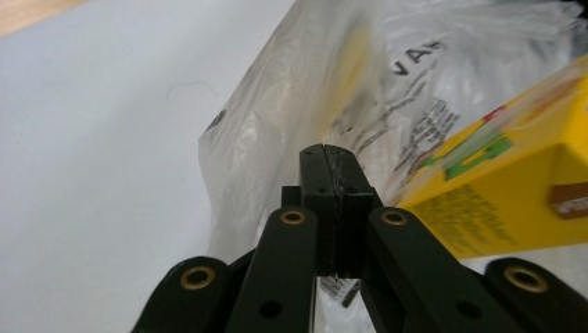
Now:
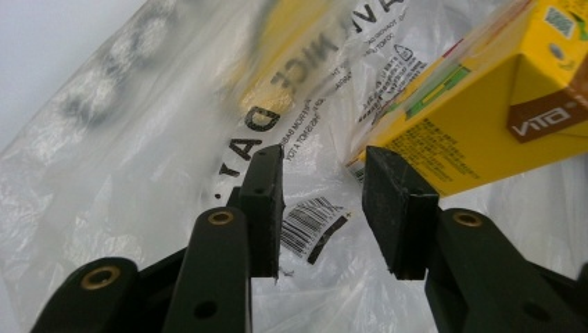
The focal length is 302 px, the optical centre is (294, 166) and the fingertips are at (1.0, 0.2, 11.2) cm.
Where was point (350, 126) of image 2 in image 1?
[386, 175]
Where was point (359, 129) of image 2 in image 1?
[395, 178]
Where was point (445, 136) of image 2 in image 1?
[485, 202]
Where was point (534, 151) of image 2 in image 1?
[575, 229]
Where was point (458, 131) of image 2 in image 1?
[498, 199]
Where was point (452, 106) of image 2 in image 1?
[493, 176]
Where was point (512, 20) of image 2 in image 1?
[556, 100]
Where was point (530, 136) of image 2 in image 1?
[571, 215]
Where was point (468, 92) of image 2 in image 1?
[510, 167]
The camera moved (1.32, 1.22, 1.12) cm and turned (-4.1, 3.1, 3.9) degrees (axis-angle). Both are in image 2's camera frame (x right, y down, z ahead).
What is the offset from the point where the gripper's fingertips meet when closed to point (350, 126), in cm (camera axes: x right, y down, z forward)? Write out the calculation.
Match in image 1: (386, 175)
Lens distortion: small
Corrected for the turn = (386, 175) rotated by (4.1, -3.1, -3.9) degrees = (368, 148)
Shift in y = 148 - 126 = 22 px
Pixels from centre = 148 - 166 = -18 px
Depth = (focal length * move down - pixels from centre * move ahead) / shift = (302 * 1.22 - (-18) * 1.12) / 22 = (368.44 - (-20.16)) / 22 = 388.6 / 22 = 17.7 cm
Right of the camera = (x - centre x) * depth / focal length = (350 - 294) * 17.7 / 302 = 3.3 cm
Down from the camera = (y - centre y) * depth / focal length = (126 - 166) * 17.7 / 302 = -2.3 cm
Offset = (right, down, depth) - fingertips = (3.3, -2.3, 17.7) - (1.0, 0.2, 11.2) = (2.3, -2.5, 6.5) cm
If I closed now, would that point be between the fingertips? no
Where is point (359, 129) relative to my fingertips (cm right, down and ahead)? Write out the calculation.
Match in image 1: (395, 178)
Lens distortion: small
Corrected for the turn = (395, 178) rotated by (4.1, -3.1, -3.9) degrees = (377, 150)
Shift in y = 150 - 129 = 21 px
Pixels from centre = 150 - 166 = -16 px
Depth = (focal length * move down - pixels from centre * move ahead) / shift = (302 * 1.22 - (-16) * 1.12) / 21 = (368.44 - (-17.92)) / 21 = 386.36 / 21 = 18.4 cm
Right of the camera = (x - centre x) * depth / focal length = (359 - 294) * 18.4 / 302 = 4.0 cm
Down from the camera = (y - centre y) * depth / focal length = (129 - 166) * 18.4 / 302 = -2.3 cm
Offset = (right, down, depth) - fingertips = (4.0, -2.3, 18.4) - (1.0, 0.2, 11.2) = (3.0, -2.5, 7.2) cm
If I closed now, would that point be between the fingertips? no
